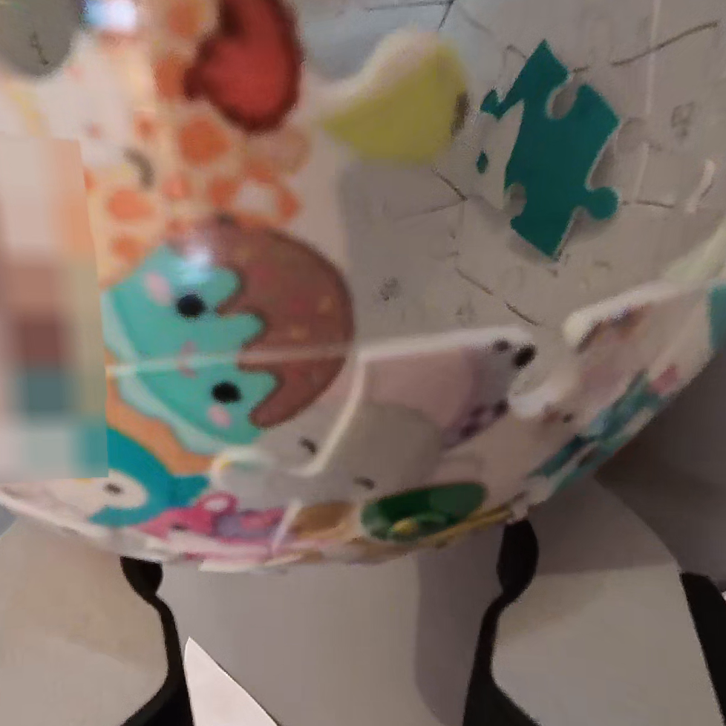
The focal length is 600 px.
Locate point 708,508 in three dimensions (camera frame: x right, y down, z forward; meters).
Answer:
(0.069, 0.031, 0.119)

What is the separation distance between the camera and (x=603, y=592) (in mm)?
81

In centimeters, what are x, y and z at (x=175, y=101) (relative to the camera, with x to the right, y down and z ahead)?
(-1.2, -1.5, 4.0)

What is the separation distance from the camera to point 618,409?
0.060 m

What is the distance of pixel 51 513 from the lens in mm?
59

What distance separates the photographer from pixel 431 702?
16.1 centimetres

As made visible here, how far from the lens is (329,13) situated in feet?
0.146

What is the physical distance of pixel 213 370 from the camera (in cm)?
4.7

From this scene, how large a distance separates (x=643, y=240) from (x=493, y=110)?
1.7 centimetres

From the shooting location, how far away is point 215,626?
8.90 inches

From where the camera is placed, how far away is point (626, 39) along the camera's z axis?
7.1cm

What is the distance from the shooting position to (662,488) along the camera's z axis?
0.407 ft

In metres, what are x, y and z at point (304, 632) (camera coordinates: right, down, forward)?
(-0.021, 0.096, 0.193)
